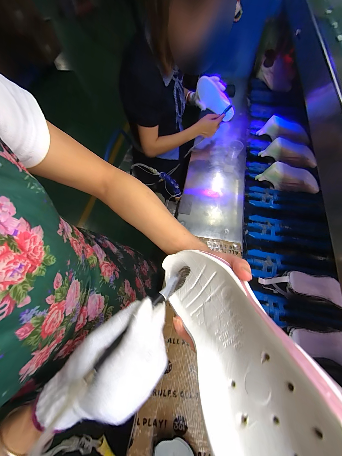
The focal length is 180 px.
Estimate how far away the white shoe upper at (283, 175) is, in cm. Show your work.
Opposite edges: (259, 174), (318, 192)
Physical size ≈ 23.1 cm
Apparent size = sqrt((318 - 259)^2 + (192 - 174)^2) = 62 px
Depth = focal length * physical size / apparent size = 180 * 23.1 / 62 = 67.1 cm
